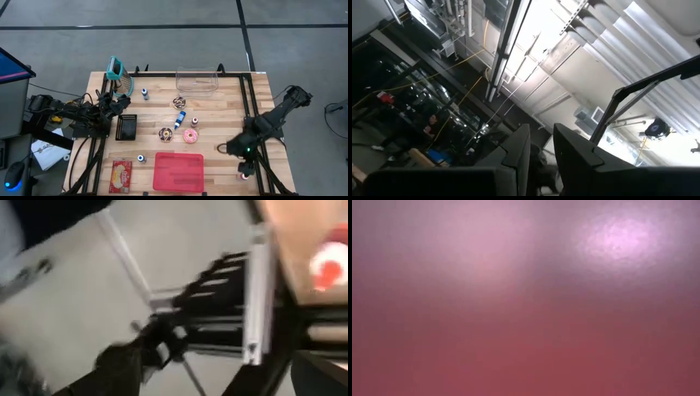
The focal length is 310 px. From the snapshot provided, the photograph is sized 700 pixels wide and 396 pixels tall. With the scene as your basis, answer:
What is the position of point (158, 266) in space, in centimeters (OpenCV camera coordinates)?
(-7.6, -15.2, 154.8)

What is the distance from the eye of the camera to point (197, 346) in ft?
1.627

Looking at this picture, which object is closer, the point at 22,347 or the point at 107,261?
the point at 107,261

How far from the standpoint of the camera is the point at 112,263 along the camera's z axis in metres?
1.726

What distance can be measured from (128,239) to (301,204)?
52.12 inches

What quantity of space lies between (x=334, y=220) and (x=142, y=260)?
1.347 m

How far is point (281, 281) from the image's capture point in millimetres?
371

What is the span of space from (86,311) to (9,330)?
0.952 m

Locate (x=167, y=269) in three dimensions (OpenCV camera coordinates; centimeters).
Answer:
(-3.3, -13.6, 152.3)

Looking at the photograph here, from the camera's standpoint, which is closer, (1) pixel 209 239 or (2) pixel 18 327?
(1) pixel 209 239

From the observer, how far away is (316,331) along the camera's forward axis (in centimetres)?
36.3

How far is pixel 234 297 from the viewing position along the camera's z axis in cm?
45.3

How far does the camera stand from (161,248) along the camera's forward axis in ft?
4.783

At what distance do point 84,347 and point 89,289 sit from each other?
0.773 m

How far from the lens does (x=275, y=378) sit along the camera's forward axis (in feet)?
0.987

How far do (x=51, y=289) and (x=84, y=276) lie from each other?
474 millimetres

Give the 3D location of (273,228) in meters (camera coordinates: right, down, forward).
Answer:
(0.109, -0.075, 0.335)

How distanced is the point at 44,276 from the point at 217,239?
1.494m

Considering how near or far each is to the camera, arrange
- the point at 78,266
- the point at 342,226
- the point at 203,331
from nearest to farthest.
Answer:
the point at 342,226
the point at 203,331
the point at 78,266

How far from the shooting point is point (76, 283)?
6.861 feet

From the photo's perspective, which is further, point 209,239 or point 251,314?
point 209,239

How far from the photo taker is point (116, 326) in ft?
6.988

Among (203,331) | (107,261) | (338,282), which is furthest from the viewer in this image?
(107,261)
